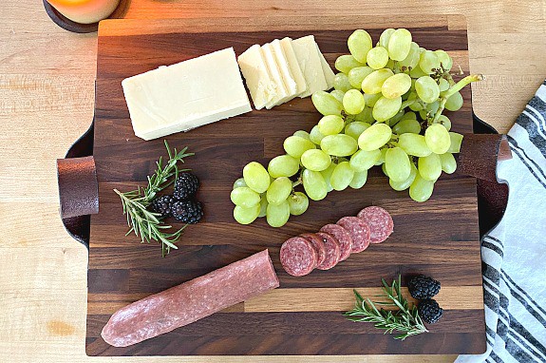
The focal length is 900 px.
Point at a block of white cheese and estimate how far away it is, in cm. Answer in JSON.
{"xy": [186, 95], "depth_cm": 68.5}
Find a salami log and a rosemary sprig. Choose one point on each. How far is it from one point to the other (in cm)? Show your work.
Salami log: at (192, 301), depth ≈ 66.4 cm
Rosemary sprig: at (145, 198), depth ≈ 67.6 cm
Gap in the image plane ≈ 8.5 cm
Depth gap = 67.6 − 66.4 = 1.2 cm
Straight-line distance = √(gap in the image plane² + depth gap²) = √(8.5² + 1.2²) = 8.6 cm
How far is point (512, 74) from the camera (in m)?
0.782
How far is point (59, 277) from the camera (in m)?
0.764
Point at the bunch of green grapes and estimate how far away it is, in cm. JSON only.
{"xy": [364, 131], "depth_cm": 64.6}
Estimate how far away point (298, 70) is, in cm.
69.4
